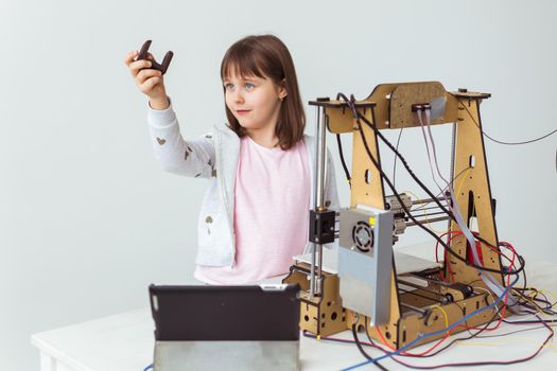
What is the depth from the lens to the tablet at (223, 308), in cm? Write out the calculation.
Opposite edges: (151, 312), (300, 312)
Physical span across the view ≈ 25.2 cm
Span in pixels = 300 - 151 = 149 px
Focal length ≈ 1120 px
Distance = focal length · physical span / span in pixels = 1120 · 25.2 / 149 = 189.4 cm
